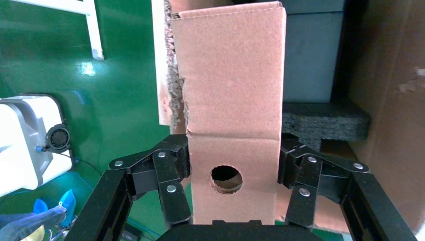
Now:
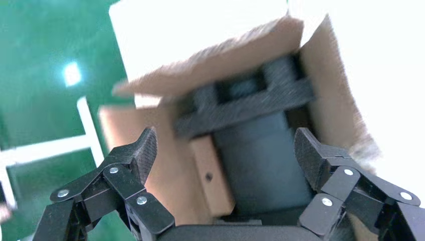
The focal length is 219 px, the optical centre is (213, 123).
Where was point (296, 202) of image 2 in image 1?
[312, 98]
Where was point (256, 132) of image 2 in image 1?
[305, 9]
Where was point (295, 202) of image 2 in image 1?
[311, 98]
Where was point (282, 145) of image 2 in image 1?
[325, 32]
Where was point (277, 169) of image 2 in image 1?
[308, 59]
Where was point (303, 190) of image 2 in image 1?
[325, 87]
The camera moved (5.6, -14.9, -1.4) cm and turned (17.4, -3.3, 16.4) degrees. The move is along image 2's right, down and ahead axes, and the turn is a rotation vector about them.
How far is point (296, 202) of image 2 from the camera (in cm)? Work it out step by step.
Same point in image 1: (312, 98)
Lens distortion: small
Corrected for the turn = (312, 98) rotated by (-17.4, 3.3, -16.4) degrees = (325, 135)
Disparity in y = 135 - 202 = -67 px
Pixels from centre = 135 - 123 = 12 px
Depth = (focal length * move down - pixels from centre * move ahead) / disparity = (219 * (-14.9) - 12 * (-1.4)) / (-67) = (-3263.1 - (-16.8)) / (-67) = -3246.3 / (-67) = 48.5 cm
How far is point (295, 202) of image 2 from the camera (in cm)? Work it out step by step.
Same point in image 1: (311, 98)
Lens distortion: small
Corrected for the turn = (311, 98) rotated by (-17.4, 3.3, -16.4) degrees = (324, 135)
Disparity in y = 135 - 202 = -67 px
Pixels from centre = 135 - 123 = 12 px
Depth = (focal length * move down - pixels from centre * move ahead) / disparity = (219 * (-14.9) - 12 * (-1.4)) / (-67) = (-3263.1 - (-16.8)) / (-67) = -3246.3 / (-67) = 48.5 cm
